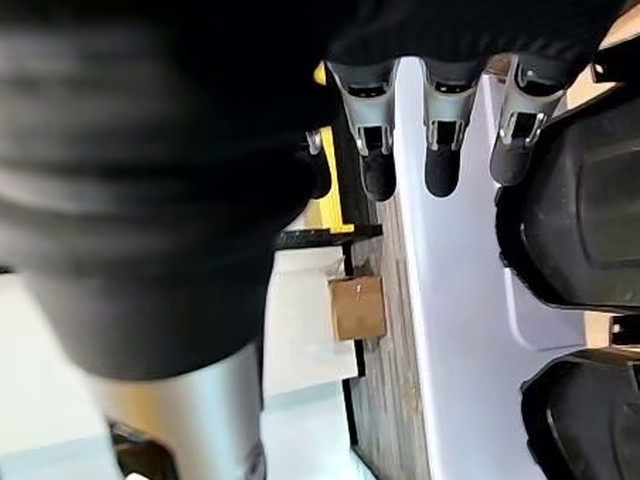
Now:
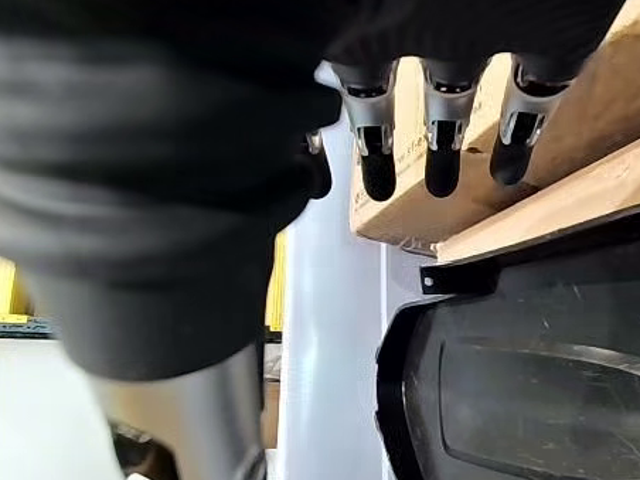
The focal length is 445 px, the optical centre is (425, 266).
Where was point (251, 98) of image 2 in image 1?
on the gripper
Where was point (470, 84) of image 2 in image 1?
on the gripper
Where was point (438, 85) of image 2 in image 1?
on the gripper
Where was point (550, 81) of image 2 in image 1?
on the gripper
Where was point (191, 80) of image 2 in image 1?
on the gripper
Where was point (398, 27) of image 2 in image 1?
on the gripper
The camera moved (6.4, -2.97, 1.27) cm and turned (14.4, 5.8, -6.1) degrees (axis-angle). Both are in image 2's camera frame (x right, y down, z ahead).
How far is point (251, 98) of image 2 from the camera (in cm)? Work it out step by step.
In image 1: it moves with the camera, so can't triangulate
Depth ≈ 4.9 cm
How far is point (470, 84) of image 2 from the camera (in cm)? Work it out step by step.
In image 1: it moves with the camera, so can't triangulate
Depth ≈ 13.3 cm
